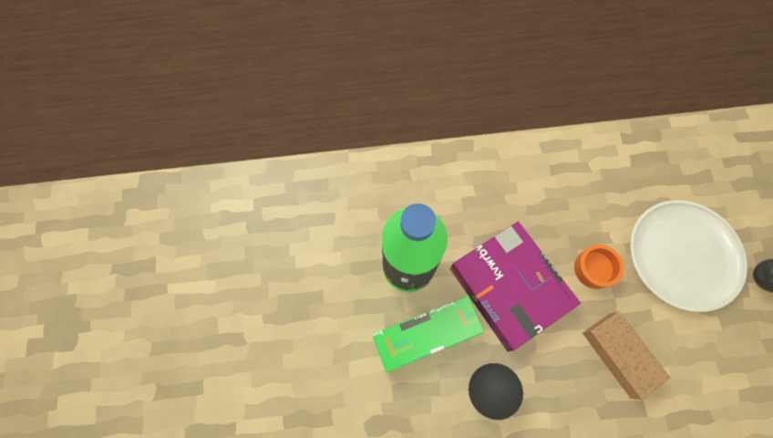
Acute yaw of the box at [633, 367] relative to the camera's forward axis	32°
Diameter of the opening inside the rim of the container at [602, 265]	4.1 cm
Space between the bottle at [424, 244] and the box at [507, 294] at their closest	1.7 cm
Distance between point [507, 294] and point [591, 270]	11.7 cm
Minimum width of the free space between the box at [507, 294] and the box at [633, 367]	3.0 cm
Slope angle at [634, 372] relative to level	0°
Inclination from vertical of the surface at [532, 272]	90°
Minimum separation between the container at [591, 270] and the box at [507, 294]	2.8 cm
